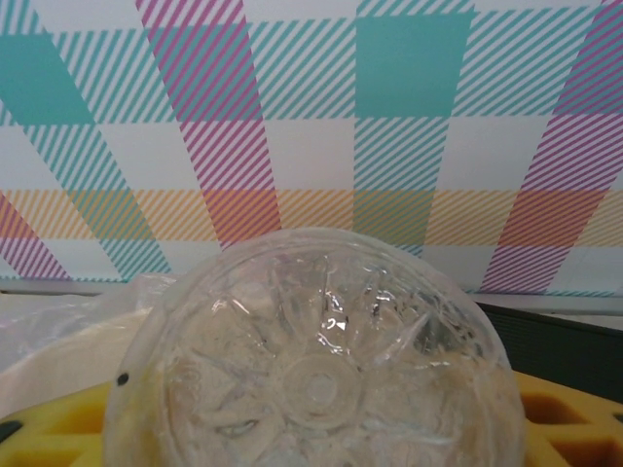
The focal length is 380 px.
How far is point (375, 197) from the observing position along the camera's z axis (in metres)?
0.428

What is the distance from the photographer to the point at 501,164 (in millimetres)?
382

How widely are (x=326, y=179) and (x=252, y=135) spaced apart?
91 millimetres

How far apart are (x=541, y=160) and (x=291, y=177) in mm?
252

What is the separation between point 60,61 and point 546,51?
41.5 cm

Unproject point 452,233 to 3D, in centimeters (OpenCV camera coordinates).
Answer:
(17.4, -0.2, 45.7)

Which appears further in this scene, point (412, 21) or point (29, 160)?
point (29, 160)

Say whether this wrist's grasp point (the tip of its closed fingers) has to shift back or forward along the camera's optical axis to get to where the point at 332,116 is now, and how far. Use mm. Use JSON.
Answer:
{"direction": "forward", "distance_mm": 267}

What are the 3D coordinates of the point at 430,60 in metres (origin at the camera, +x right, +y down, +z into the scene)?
(0.102, -0.144, 0.314)

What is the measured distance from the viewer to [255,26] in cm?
30.7

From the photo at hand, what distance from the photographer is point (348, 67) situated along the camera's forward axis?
325mm

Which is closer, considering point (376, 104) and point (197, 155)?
point (376, 104)

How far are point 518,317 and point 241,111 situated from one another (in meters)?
0.370

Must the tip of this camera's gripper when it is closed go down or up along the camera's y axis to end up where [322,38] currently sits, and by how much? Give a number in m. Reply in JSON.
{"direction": "up", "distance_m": 0.195}

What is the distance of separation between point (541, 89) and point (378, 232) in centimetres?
21.9

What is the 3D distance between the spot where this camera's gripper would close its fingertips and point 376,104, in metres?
0.304

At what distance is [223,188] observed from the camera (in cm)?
43.8

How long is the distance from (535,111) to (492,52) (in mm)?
74

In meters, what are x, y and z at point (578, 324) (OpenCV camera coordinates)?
(0.297, 0.098, 0.414)

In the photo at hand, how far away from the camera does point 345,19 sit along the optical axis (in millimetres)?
298

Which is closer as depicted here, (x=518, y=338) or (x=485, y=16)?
(x=485, y=16)

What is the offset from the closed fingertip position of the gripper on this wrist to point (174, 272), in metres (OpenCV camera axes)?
(-0.197, 0.021, 0.472)

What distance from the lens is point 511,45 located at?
0.984 feet

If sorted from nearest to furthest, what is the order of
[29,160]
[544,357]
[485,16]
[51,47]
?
[485,16] < [51,47] < [544,357] < [29,160]

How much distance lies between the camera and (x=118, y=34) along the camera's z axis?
0.321m

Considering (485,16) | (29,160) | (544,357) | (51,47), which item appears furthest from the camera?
(29,160)

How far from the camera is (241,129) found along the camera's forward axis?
37.9 centimetres
